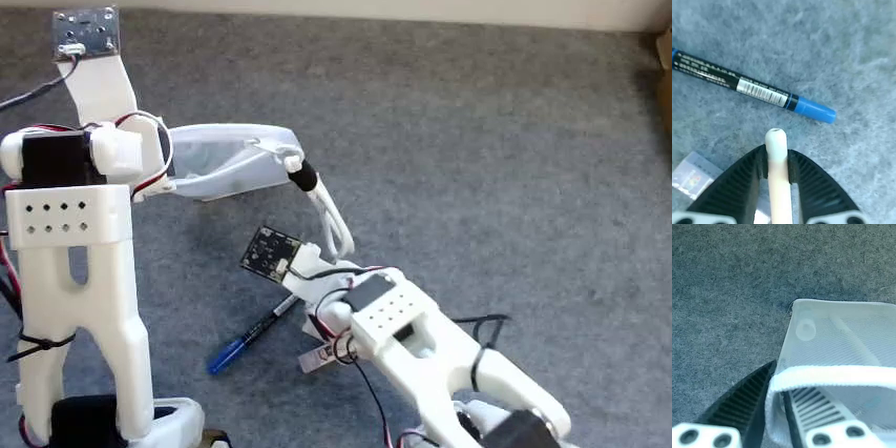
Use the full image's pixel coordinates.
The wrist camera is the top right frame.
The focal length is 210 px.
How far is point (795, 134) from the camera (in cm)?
13.2
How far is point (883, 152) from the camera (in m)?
0.143
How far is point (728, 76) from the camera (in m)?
0.113
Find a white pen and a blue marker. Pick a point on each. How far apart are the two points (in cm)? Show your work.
White pen: at (776, 140), depth: about 11.4 cm
Blue marker: at (744, 86), depth: about 11.5 cm
Offset across the image: about 3.5 cm
Depth offset = 11.5 - 11.4 = 0.1 cm
Total distance = sqrt(offset across the image^2 + depth offset^2) = sqrt(3.5^2 + 0.1^2) = 3.5 cm
